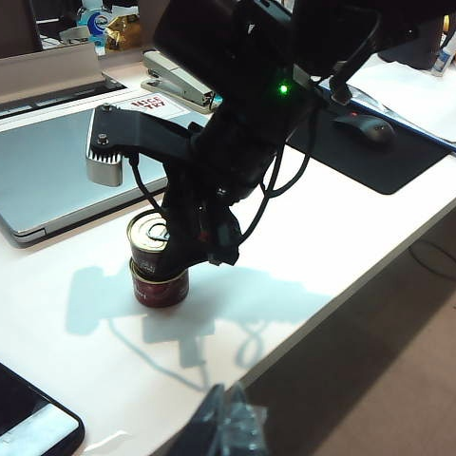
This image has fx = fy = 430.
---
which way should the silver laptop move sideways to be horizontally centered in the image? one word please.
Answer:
Right.
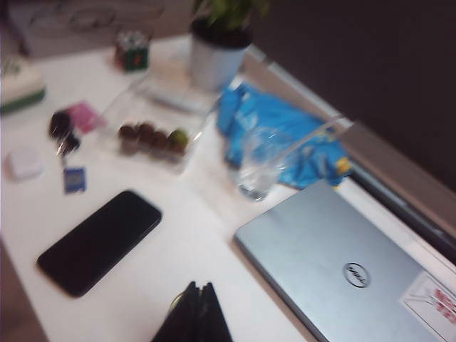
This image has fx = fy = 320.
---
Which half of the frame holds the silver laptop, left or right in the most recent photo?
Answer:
Right.
